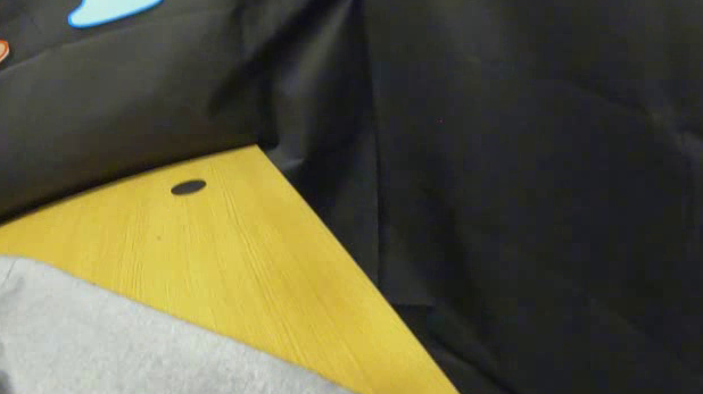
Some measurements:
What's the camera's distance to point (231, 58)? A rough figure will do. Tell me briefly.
Estimated at 65 centimeters.
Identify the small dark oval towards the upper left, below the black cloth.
It looks like a dark round cap or hole in the yellowish wood surface.
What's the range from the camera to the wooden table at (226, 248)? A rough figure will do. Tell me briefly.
Maybe 39 centimeters.
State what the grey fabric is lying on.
a wooden tabletop
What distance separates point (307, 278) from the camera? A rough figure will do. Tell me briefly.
Its depth is about 34 centimeters.
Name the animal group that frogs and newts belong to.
amphibians
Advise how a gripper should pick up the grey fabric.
Pinch a fold or edge of the soft material and lift it slowly.
